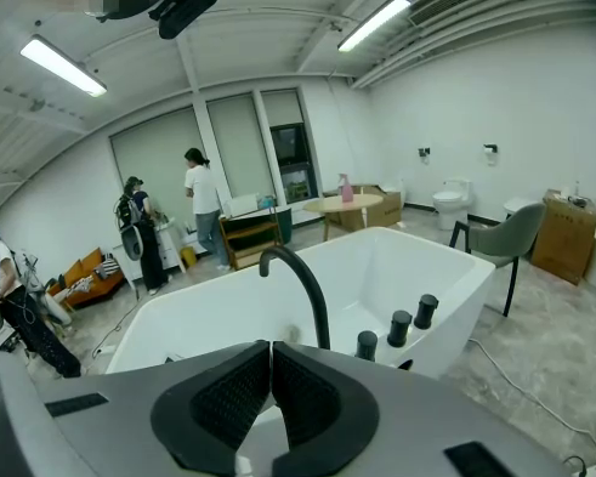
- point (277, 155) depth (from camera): 3.06 meters.
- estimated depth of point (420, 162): 2.78 meters.
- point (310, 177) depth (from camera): 3.38 meters.
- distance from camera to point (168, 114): 2.23 meters.
